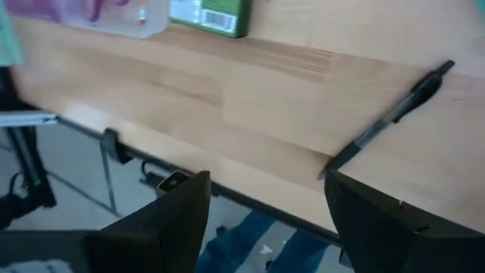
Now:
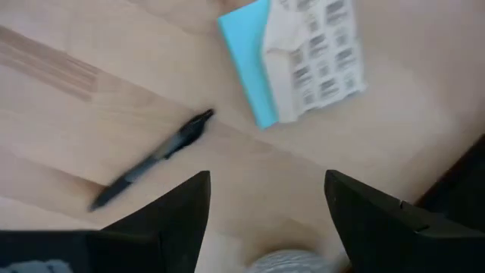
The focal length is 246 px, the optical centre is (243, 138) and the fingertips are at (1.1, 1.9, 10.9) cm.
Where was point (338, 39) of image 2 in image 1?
out of view
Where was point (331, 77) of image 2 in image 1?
out of view
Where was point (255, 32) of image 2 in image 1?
out of view
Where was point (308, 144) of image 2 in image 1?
out of view
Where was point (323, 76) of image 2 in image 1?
out of view
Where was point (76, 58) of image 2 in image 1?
[314, 48]
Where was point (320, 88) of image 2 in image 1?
out of view
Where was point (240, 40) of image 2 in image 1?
out of view
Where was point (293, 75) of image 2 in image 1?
out of view
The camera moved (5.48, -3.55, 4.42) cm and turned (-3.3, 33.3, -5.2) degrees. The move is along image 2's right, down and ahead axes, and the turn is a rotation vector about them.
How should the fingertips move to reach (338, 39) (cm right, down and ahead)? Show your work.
Same point in image 1: out of view, so can't triangulate
Estimated depth ≈ 15.0 cm
Right of the camera = (x - centre x) * depth / focal length = (338 - 243) * 15.0 / 246 = 5.8 cm
Down from the camera = (y - centre y) * depth / focal length = (39 - 138) * 15.0 / 246 = -6.0 cm
From the fingertips = (right, down, depth) - fingertips = (5.8, -6.0, 15.0) - (1.1, 1.9, 10.9) = (4.7, -7.9, 4.1) cm
Would the fingertips close on that exact spot? no
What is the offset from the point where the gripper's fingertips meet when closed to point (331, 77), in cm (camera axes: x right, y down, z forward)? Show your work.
Same point in image 1: out of view, so can't triangulate
Estimated depth ≈ 16.1 cm
Right of the camera = (x - centre x) * depth / focal length = (331 - 243) * 16.1 / 246 = 5.8 cm
Down from the camera = (y - centre y) * depth / focal length = (77 - 138) * 16.1 / 246 = -4.0 cm
From the fingertips = (right, down, depth) - fingertips = (5.8, -4.0, 16.1) - (1.1, 1.9, 10.9) = (4.7, -5.9, 5.2) cm
Would the fingertips close on that exact spot? no
